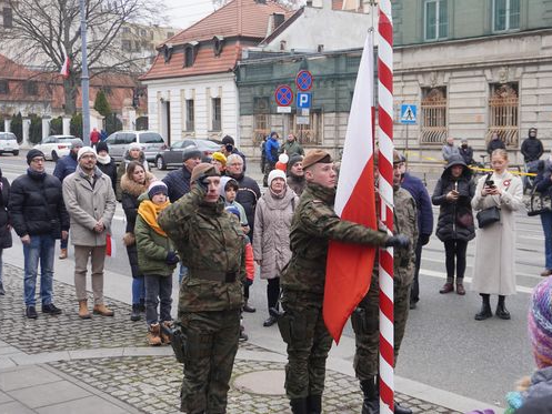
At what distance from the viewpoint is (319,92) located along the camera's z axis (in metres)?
39.8

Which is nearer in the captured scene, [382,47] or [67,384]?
[382,47]

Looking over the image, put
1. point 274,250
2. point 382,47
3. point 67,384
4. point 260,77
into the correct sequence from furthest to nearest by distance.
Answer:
point 260,77
point 274,250
point 67,384
point 382,47

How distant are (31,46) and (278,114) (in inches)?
941

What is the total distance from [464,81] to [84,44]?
15.1 metres

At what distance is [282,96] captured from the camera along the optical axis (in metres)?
20.4

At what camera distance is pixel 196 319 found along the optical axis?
216 inches

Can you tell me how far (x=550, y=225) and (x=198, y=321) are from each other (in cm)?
718

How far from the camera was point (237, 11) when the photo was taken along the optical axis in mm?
49888

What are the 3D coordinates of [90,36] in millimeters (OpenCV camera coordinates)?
(-13481, -12441, 58380)

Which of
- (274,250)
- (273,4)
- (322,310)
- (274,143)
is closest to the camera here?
(322,310)

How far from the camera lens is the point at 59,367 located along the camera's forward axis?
23.4 feet

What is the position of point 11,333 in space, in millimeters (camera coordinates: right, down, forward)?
(-2784, 1335, 8487)

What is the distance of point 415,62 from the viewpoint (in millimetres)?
34693

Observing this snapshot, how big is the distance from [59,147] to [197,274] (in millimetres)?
43282

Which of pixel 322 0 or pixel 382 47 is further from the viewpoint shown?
pixel 322 0

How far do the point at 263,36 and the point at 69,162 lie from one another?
3588 centimetres

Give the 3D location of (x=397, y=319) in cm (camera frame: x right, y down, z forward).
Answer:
(92, 85, 600)

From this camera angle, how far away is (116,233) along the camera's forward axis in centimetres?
1640

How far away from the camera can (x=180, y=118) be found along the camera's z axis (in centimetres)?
5104

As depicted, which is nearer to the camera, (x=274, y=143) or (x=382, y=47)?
(x=382, y=47)

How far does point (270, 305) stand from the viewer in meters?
9.08

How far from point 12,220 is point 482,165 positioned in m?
22.0
